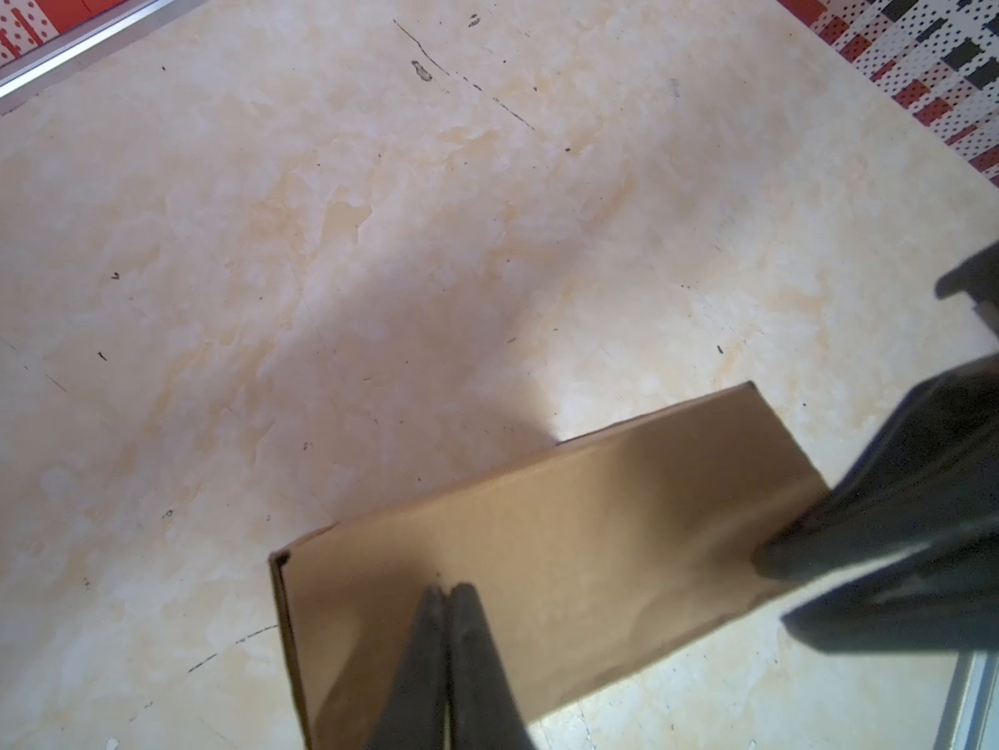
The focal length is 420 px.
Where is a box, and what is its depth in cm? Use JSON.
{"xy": [604, 540], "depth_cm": 10.9}
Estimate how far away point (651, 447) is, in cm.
12.1
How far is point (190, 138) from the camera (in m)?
0.290
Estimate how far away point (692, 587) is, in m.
0.108
